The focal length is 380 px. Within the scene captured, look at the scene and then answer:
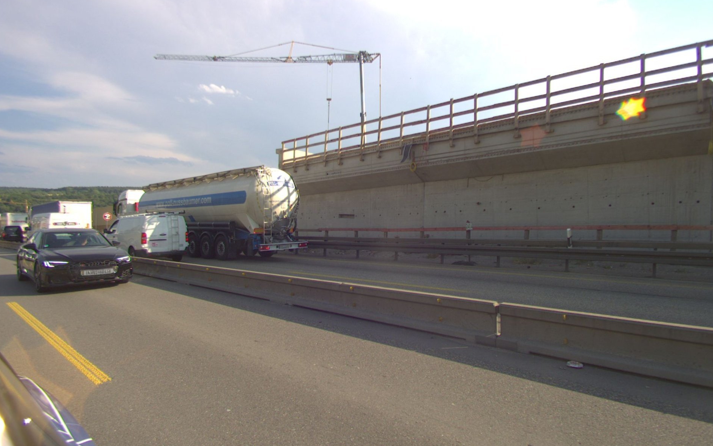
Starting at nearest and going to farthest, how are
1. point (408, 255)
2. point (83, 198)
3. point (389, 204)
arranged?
point (408, 255) < point (389, 204) < point (83, 198)

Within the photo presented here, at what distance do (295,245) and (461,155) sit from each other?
7.83 m

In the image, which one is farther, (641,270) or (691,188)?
(691,188)

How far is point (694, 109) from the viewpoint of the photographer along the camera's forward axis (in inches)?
440

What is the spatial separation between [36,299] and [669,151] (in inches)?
696

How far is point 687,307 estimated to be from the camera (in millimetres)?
6206

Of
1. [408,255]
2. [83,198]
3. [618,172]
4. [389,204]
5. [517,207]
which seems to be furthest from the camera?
[83,198]

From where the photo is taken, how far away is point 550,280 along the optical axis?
939 cm

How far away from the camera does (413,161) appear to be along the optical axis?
57.2ft

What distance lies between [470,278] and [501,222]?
7.14 metres

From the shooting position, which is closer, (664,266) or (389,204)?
(664,266)

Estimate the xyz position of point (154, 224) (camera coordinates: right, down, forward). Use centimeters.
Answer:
(-739, 6, 1370)

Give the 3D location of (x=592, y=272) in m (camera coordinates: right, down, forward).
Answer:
(6.80, 1.38, 10.95)

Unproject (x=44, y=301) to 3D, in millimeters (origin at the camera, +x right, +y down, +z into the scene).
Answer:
(-6184, 1521, 7396)

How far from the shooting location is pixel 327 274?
11.2 m

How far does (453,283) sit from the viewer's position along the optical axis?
9051mm

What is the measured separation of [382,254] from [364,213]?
3.87 metres

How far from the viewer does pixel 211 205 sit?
16170 mm

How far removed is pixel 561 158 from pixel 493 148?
241cm

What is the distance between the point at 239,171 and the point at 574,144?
1251 centimetres

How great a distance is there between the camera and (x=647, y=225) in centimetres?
1275

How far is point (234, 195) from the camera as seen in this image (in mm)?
15027

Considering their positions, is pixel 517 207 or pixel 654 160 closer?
pixel 654 160
